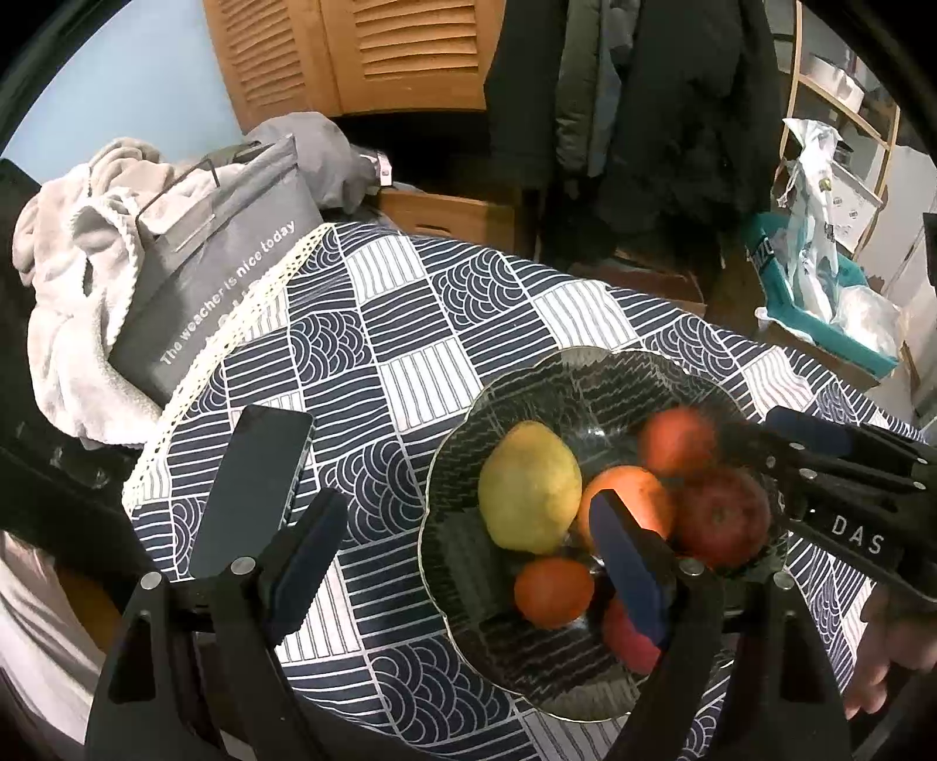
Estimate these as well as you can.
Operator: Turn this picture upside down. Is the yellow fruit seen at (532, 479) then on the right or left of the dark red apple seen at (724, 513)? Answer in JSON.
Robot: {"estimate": "right"}
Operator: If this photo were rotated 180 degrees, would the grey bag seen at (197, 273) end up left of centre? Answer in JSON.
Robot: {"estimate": "no"}
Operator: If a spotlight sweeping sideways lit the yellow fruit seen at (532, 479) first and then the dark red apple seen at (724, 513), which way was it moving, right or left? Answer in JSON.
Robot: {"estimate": "right"}
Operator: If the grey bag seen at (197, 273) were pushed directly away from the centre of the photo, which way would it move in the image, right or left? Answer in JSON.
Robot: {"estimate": "left"}
